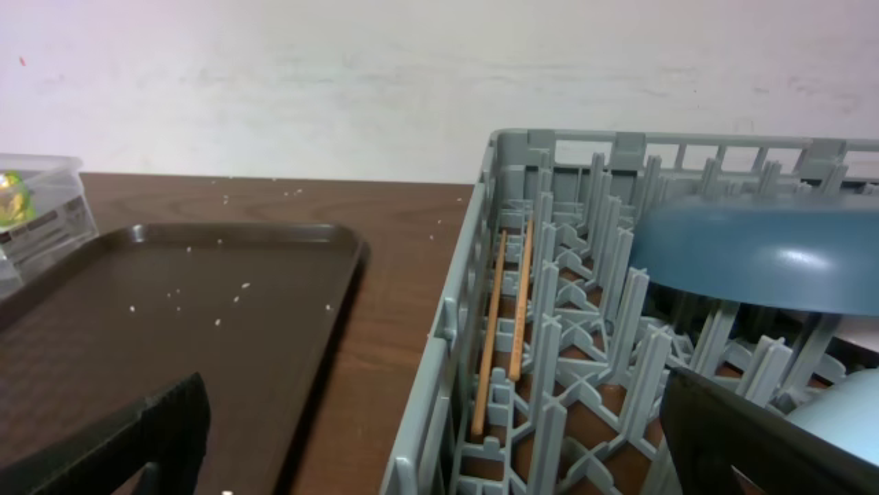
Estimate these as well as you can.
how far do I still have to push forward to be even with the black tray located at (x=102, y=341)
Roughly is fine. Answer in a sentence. The approach depth from the fingertips to the black tray located at (x=102, y=341) is about 9 in.
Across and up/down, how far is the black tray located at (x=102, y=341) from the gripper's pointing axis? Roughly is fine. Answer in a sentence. The sideways and vertical offset from the gripper's axis to the black tray located at (x=102, y=341) is 11 in left and 6 in down.
